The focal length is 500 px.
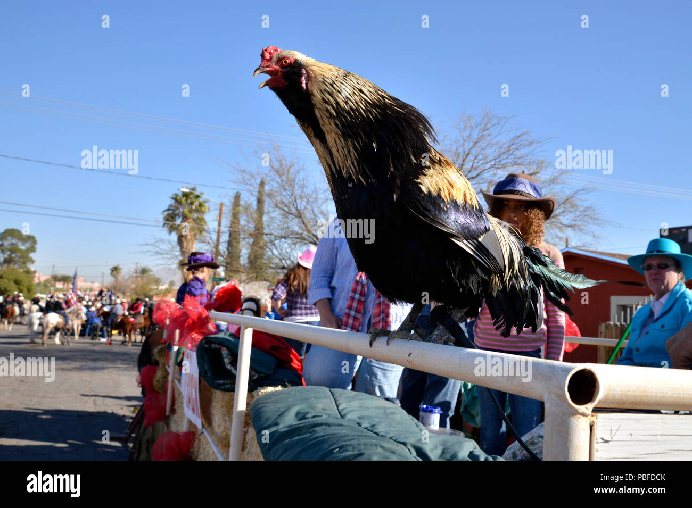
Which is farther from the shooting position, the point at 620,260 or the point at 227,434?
the point at 620,260

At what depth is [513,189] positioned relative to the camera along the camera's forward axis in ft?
10.5

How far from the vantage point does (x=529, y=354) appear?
10.2 feet

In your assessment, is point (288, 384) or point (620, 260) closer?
point (288, 384)

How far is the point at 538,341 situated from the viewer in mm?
3078

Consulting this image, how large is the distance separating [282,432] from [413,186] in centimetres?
101

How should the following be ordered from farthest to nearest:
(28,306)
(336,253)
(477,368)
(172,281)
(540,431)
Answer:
1. (172,281)
2. (28,306)
3. (336,253)
4. (540,431)
5. (477,368)

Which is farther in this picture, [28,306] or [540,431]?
[28,306]

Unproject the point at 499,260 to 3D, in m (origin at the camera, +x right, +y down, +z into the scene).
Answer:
(0.59, 0.03, 1.92)

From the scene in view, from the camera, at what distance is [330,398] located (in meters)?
2.21

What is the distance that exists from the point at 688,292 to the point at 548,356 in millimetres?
1041

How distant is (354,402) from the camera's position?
2.17 metres

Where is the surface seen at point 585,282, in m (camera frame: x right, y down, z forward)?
(1.06, 0.13, 2.21)

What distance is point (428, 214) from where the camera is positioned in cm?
176

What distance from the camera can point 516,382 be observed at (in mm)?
700

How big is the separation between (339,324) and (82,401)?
857 centimetres

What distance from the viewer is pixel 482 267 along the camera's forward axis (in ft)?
6.07

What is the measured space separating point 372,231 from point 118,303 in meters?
28.4

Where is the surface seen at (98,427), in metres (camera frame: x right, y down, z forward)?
(-3.95, 2.78, 8.02)

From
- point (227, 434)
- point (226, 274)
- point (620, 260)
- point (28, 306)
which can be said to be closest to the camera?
point (227, 434)

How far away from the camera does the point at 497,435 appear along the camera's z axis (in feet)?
10.3

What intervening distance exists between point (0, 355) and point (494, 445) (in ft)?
55.7

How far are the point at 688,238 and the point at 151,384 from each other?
875 cm
